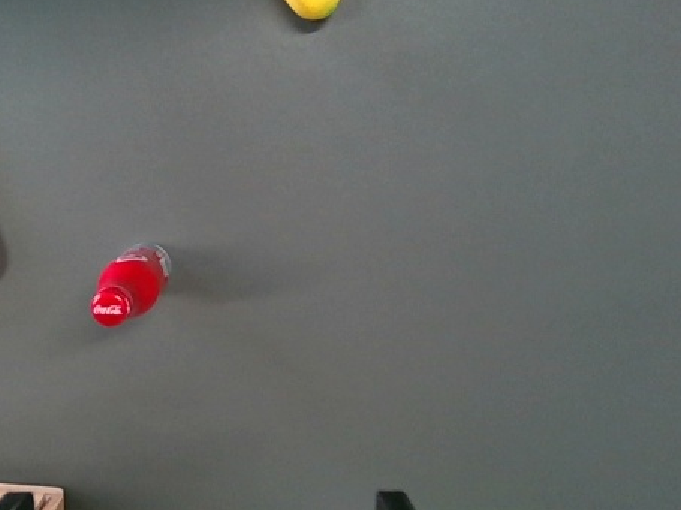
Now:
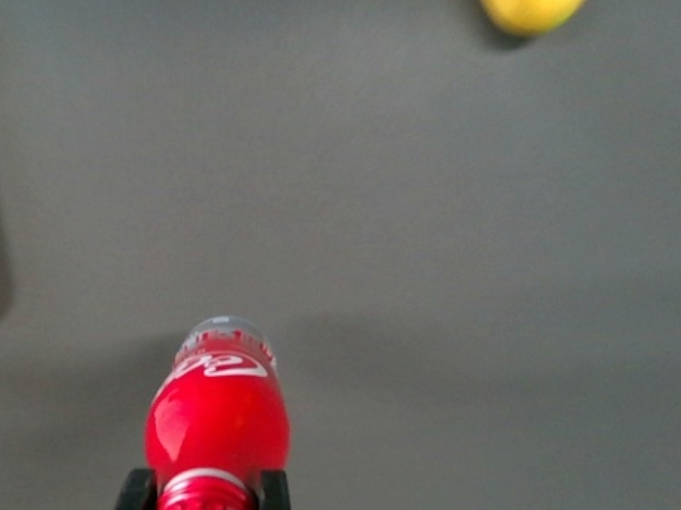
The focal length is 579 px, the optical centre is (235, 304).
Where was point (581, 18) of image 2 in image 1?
[357, 0]
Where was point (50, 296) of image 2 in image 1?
[31, 254]
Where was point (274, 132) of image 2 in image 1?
[159, 117]
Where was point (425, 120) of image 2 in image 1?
[261, 90]
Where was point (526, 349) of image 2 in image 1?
[366, 239]
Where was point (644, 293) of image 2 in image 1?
[445, 186]
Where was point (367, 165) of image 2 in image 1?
[227, 129]
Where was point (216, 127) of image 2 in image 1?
[119, 121]
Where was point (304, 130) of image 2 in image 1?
[179, 113]
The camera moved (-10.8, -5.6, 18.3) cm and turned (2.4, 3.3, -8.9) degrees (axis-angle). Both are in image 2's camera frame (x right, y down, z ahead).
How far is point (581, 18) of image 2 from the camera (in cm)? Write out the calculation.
Match in image 1: (357, 0)
Lens distortion: small
With the camera's turn undone = (357, 0) rotated by (-2.4, -3.3, 8.9) degrees = (363, 53)
Shift in x = 363 − 581 = -218 px
Pixels from centre = 363 − 235 = 128 px
Depth = (focal length × move right − pixels from centre × move ahead) ÷ shift = (579 × (-10.8) − 128 × 18.3) ÷ (-218) = (-6253.2 − 2342.4) ÷ (-218) = -8595.6 ÷ (-218) = 39.4 cm
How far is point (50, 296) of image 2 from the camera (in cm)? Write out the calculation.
Match in image 1: (31, 254)
Lens distortion: small
With the camera's turn undone = (31, 254) rotated by (-2.4, -3.3, 8.9) degrees = (2, 243)
Shift in y = 243 − 296 = -53 px
Pixels from centre = 243 − 304 = -61 px
Depth = (focal length × move down − pixels from centre × move ahead) ÷ shift = (579 × (-5.6) − (-61) × 18.3) ÷ (-53) = (-3242.4 − (-1116.3)) ÷ (-53) = -2126.1 ÷ (-53) = 40.1 cm
